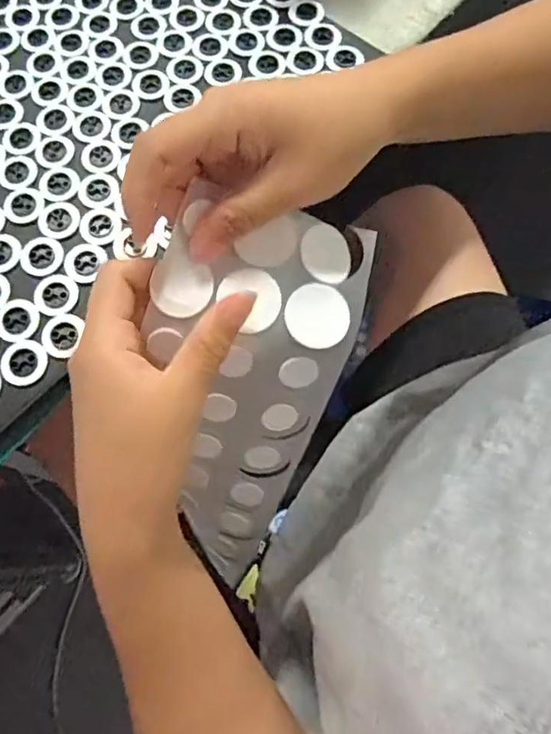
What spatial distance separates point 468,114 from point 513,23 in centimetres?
5.7

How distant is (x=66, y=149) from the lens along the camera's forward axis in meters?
0.39

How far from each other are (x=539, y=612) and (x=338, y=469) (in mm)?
252

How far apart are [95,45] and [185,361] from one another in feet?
1.07

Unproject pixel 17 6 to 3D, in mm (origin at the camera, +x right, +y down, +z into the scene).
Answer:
(-213, -298, 416)

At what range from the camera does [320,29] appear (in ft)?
1.44

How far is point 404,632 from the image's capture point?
24.3cm

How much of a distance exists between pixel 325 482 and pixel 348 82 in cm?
31.6

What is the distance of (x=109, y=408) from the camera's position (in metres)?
0.23

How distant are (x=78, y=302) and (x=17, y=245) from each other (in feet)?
0.20

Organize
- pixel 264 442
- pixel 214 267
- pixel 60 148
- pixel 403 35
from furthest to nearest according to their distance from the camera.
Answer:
pixel 403 35
pixel 60 148
pixel 264 442
pixel 214 267

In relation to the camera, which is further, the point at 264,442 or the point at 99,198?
the point at 99,198

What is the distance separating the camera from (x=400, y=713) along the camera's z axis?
0.23m

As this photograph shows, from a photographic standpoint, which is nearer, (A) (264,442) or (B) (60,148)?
(A) (264,442)

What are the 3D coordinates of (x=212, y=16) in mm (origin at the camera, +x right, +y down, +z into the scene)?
(-52, -286, 432)

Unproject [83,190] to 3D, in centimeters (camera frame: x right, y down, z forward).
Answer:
(-13.6, -12.4, 37.7)

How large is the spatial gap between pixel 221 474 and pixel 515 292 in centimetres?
54.7

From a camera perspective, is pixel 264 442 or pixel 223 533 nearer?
pixel 264 442

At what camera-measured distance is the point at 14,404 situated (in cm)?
33.4

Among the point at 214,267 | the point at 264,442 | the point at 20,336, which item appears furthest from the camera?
the point at 20,336

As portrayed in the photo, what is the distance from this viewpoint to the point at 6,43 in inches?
15.94

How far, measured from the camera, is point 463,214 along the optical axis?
0.71 m

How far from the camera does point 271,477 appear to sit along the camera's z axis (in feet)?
1.05
